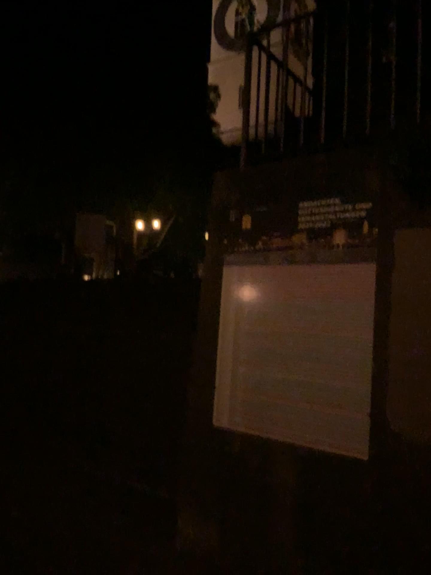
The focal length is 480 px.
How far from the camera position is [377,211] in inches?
92.2

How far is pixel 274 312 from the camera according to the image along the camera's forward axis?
2633mm

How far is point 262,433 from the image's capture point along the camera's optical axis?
8.57 feet

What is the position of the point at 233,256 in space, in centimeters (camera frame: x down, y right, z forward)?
(-15, 11, 283)

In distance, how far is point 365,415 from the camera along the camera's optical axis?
228 centimetres

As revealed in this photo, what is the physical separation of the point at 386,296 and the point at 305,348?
19.3 inches

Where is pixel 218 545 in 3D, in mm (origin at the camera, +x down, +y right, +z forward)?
(1487, 17, 2717)

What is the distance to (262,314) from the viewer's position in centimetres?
267

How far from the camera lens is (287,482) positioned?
2480mm

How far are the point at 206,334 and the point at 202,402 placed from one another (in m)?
0.40

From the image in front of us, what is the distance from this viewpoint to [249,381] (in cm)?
269

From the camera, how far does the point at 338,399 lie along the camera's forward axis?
2367 millimetres

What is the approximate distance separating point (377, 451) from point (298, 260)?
100 centimetres

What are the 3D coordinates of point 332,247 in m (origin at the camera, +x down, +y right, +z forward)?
(-0.17, 0.60, 2.46)

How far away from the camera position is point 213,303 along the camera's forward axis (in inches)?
114
